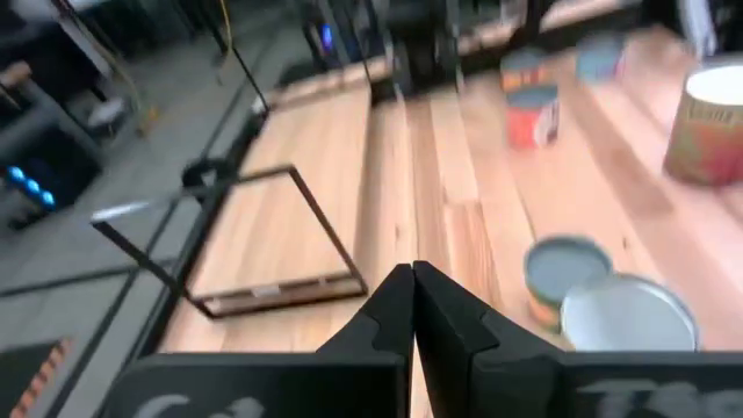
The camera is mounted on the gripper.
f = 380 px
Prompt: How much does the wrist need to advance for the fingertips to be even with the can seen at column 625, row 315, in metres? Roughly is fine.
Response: 0.09 metres

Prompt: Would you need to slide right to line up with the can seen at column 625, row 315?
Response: Yes

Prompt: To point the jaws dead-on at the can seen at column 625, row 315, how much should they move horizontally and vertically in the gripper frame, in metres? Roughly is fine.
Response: Right: 0.14 metres; down: 0.08 metres

